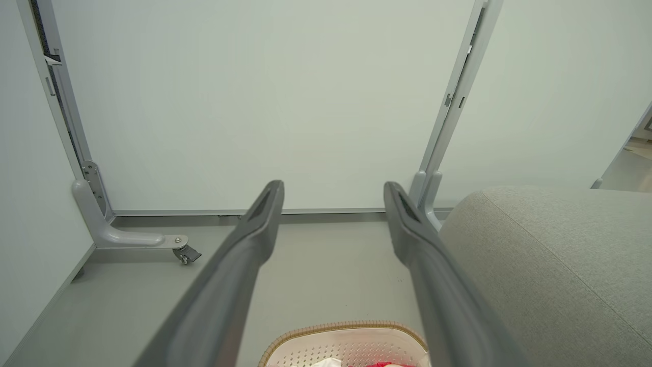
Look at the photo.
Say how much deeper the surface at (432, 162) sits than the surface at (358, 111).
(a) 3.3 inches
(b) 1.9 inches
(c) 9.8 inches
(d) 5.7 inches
(d)
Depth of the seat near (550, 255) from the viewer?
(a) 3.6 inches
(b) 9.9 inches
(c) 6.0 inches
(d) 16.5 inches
(d)
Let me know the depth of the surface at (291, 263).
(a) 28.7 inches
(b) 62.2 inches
(a)
